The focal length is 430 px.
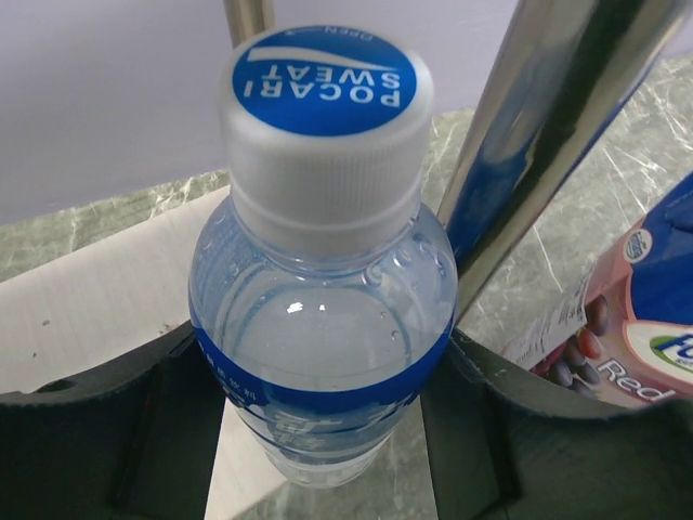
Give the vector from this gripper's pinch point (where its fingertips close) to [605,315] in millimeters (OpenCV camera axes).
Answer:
(110, 4, 19)

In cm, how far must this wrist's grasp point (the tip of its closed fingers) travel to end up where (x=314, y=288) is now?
7.7

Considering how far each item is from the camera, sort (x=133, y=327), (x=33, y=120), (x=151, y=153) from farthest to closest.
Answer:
(x=151, y=153), (x=33, y=120), (x=133, y=327)

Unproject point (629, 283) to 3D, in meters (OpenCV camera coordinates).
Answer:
(0.106, 0.008, 0.157)

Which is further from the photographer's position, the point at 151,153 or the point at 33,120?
the point at 151,153

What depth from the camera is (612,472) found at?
0.044m

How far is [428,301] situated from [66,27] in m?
0.318

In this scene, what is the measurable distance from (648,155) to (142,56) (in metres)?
0.490

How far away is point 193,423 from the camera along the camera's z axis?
0.341 ft

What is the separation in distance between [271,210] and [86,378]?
54mm

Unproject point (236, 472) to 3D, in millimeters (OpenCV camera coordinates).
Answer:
(-58, 111, 223)

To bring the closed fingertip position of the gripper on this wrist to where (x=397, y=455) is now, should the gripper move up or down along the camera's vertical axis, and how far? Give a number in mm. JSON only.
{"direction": "down", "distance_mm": 115}

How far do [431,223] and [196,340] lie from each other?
2.53 inches

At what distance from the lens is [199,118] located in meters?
0.363

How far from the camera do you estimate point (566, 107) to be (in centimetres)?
8.0

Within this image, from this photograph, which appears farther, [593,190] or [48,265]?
[593,190]

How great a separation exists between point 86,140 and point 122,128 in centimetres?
3.0

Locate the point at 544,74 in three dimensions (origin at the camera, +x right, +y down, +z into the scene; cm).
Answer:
(3.7, -3.5, 7.7)

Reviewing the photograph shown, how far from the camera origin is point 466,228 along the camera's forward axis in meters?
0.120

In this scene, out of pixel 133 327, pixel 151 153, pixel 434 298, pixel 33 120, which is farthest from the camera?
pixel 151 153

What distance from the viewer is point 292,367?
77 millimetres

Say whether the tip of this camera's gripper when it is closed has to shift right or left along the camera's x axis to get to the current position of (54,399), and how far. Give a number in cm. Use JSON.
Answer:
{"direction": "left", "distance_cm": 3.9}

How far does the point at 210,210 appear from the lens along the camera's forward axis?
12.07 inches

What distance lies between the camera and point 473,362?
0.093 m

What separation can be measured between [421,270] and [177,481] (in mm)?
72

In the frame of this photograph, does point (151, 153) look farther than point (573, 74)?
Yes

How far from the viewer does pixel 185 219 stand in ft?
0.990
